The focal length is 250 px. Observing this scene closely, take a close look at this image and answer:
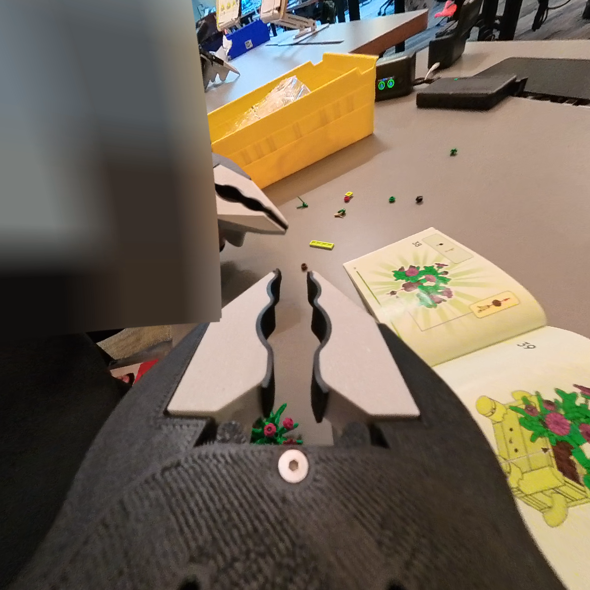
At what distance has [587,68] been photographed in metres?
0.352

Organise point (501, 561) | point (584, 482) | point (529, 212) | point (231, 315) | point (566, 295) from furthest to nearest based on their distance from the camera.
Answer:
point (529, 212)
point (566, 295)
point (584, 482)
point (231, 315)
point (501, 561)

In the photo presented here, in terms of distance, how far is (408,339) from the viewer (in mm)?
191

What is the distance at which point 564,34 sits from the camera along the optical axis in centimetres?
174.6

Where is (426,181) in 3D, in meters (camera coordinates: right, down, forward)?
(0.170, -0.146, 0.320)

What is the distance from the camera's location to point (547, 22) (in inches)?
76.46

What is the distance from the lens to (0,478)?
16.6cm

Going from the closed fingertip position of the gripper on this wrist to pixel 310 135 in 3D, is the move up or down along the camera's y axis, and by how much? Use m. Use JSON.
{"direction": "up", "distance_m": 0.251}

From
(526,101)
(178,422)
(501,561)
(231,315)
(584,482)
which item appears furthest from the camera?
(526,101)

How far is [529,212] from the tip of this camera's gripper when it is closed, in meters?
0.255

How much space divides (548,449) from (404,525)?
14.9 centimetres

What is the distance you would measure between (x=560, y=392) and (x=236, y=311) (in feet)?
0.600

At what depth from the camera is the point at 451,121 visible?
38.6 centimetres

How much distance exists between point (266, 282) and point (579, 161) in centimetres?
36.7

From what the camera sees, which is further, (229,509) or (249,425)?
(249,425)

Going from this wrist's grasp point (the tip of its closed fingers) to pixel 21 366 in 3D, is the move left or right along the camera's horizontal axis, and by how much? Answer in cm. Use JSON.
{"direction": "left", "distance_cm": 22.6}

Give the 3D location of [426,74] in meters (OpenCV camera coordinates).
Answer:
(0.265, -0.442, 0.497)

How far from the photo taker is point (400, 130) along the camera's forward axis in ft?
1.384

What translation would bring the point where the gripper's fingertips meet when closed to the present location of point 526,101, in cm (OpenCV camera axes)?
(33.0, -26.1, 20.0)

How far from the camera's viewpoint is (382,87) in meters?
0.502

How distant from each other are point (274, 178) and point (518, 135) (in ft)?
1.142

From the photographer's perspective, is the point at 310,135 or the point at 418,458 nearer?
the point at 418,458

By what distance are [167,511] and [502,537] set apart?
0.059 meters

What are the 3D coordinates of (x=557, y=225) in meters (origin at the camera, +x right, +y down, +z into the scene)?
(0.237, -0.063, 0.223)

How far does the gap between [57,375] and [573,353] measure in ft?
1.290

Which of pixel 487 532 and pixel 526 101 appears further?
pixel 526 101

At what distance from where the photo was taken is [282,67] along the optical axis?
32.12 inches
